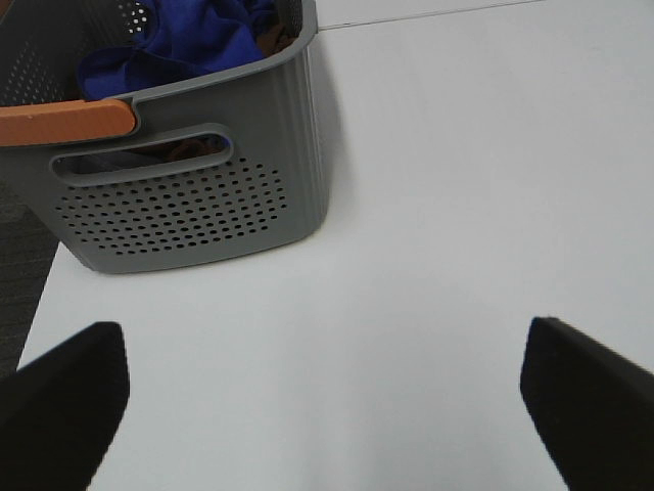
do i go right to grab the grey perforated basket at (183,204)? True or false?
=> False.
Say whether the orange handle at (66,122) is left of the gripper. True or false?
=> True.
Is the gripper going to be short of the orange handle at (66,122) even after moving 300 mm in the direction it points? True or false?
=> False.
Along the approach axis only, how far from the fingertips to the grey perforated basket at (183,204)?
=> 26.4 cm.
